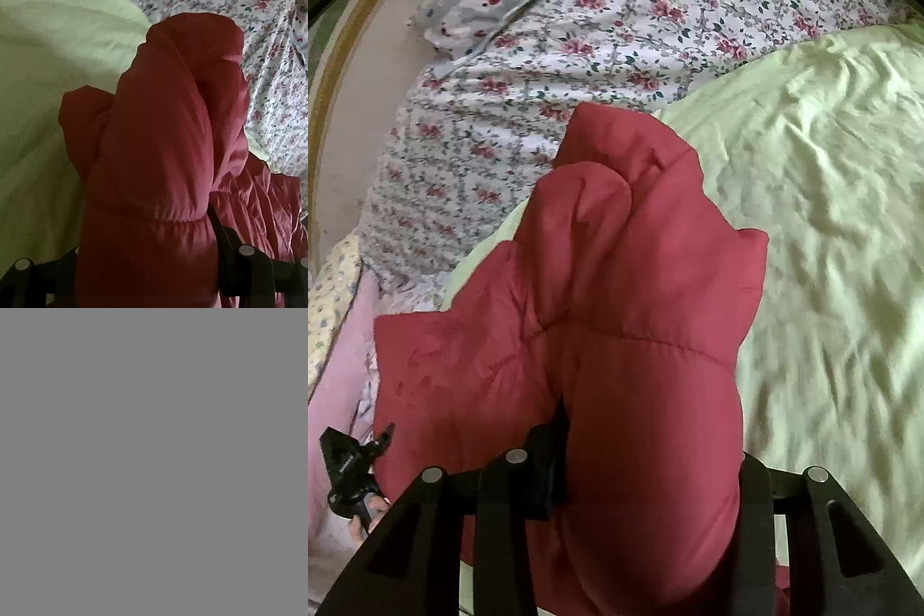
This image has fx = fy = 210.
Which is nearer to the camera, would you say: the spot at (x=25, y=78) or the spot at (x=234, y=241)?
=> I'd say the spot at (x=234, y=241).
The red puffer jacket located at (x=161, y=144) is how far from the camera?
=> It's about 8.7 centimeters away.
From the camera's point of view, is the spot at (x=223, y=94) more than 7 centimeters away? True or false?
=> True
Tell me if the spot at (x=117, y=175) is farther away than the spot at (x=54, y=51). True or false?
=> False
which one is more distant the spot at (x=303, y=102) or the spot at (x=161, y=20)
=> I'd go with the spot at (x=303, y=102).
